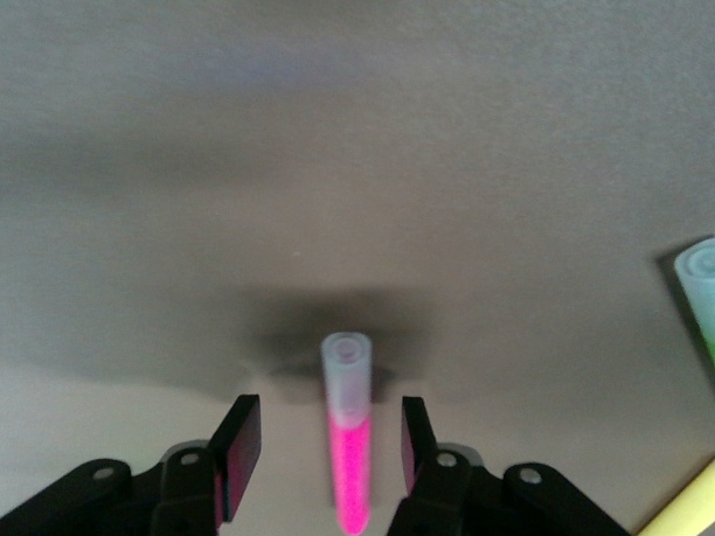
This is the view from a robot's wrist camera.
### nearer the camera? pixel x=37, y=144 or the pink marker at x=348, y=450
pixel x=37, y=144

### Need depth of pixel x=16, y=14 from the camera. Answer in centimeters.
~9 cm

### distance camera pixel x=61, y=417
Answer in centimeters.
~19 cm

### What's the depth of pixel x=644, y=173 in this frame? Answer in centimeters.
~12 cm

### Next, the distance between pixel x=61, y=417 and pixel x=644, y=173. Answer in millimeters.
~225 mm

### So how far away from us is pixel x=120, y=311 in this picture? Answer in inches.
~6 in

